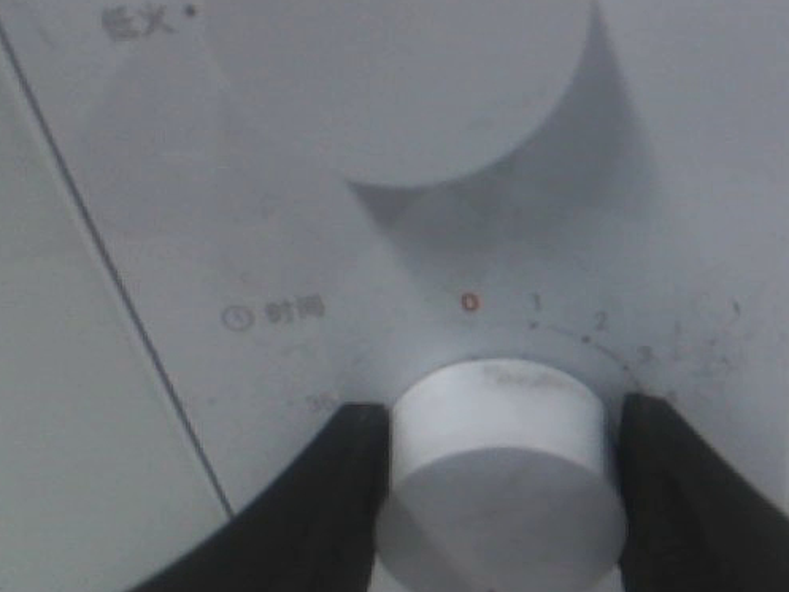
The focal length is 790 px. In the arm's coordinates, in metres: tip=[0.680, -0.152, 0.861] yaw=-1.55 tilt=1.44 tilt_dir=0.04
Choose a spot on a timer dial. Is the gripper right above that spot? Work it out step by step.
Timer dial: pixel (394, 30)
Going straight down, the gripper lands at: (498, 459)
Error right in the picture ~ -0.001 m
Error up in the picture ~ -0.015 m (as if seen from straight overhead; perspective puts the point's pixel above the landing spot)
Picture right, in the arm's axes = (cos(yaw), sin(yaw)) = (cos(-1.55), sin(-1.55)) = (0.021, -1.000)
Picture up, in the arm's axes = (-sin(yaw), cos(yaw)) = (1.000, 0.021)
Move = error right * picture right + error up * picture up = -0.001 * (0.021, -1.000) + (-0.015) * (1.000, 0.021) = (-0.015, 0.001) m
New position = tip + move = (0.680, -0.152) + (-0.015, 0.001) = (0.665, -0.151) m
Distance to move = sqrt((-0.015)**2 + 0.001**2) = 0.015 m
Lined up (within 0.02 m)? 0.015 < 0.02, so yes
